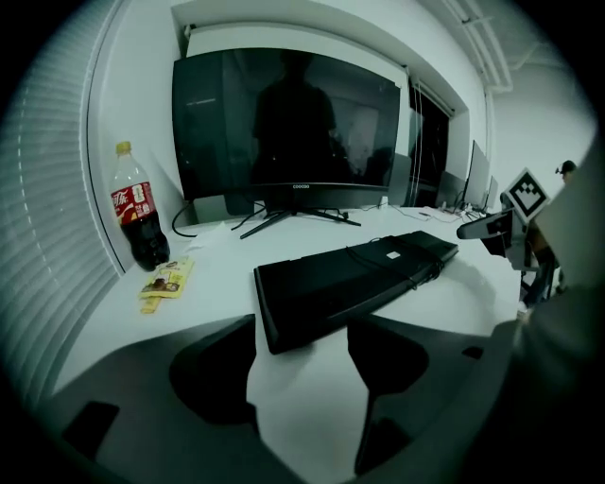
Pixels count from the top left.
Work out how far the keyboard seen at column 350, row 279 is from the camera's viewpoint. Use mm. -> Roughly 166 mm
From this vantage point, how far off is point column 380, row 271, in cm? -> Roughly 17.8 cm
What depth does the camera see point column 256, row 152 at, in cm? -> Roughly 29.8 cm
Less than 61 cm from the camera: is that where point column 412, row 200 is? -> No
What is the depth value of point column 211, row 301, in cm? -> Roughly 16.9 cm
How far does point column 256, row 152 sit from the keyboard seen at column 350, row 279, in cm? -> Roughly 33.3 cm
